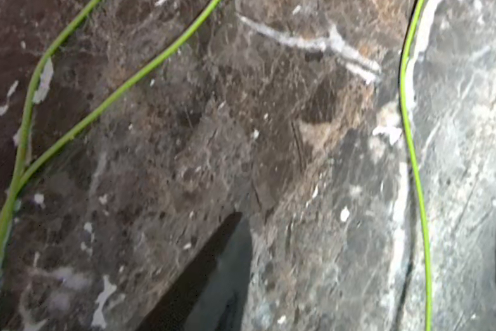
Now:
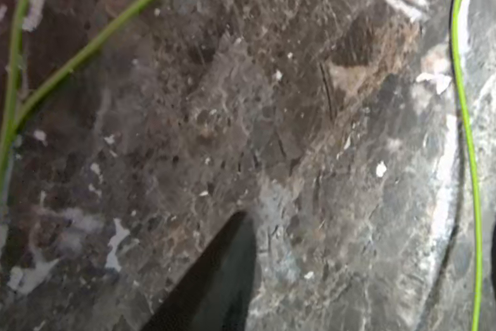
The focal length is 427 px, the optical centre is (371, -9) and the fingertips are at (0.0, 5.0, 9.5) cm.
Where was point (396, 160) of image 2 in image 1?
[358, 206]
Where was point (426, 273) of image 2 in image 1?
[387, 310]
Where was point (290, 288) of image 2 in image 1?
out of view
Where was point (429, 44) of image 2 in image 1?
[382, 101]
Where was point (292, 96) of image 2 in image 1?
[268, 151]
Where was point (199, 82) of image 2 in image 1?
[186, 143]
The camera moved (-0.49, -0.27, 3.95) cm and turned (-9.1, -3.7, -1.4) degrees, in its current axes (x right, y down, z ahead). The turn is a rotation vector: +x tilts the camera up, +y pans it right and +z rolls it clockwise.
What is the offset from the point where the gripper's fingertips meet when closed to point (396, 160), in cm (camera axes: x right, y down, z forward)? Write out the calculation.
Match in image 1: (358, 206)
Lens distortion: small, but non-square pixels can throw off triangulation
Estimated depth ~ 16.7 cm
Right of the camera ~ 1.0 cm
Down from the camera ~ 6.2 cm
From the fingertips = (right, down, depth) - fingertips = (1.0, 6.2, 16.7) - (0.0, 5.0, 9.5) = (1.0, 1.2, 7.2) cm
Between the fingers? no
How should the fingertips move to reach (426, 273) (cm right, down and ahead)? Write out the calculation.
Match in image 1: (387, 310)
Lens distortion: small
With the camera's turn undone = (387, 310) rotated by (9.1, 3.7, 1.4) degrees = (406, 216)
Parallax in y = 216 - 273 = -57 px
Pixels from centre = 216 - (-9) = 225 px
Depth = (focal length * move down - pixels from centre * move ahead) / parallax = (427 * (-0.27) - 225 * 3.95) / (-57) = (-115.29 - 888.75) / (-57) = -1004.04 / (-57) = 17.6 cm
Right of the camera ~ 2.3 cm
Down from the camera ~ 10.9 cm
From the fingertips = (right, down, depth) - fingertips = (2.3, 10.9, 17.6) - (0.0, 5.0, 9.5) = (2.3, 5.9, 8.1) cm
Between the fingers? no
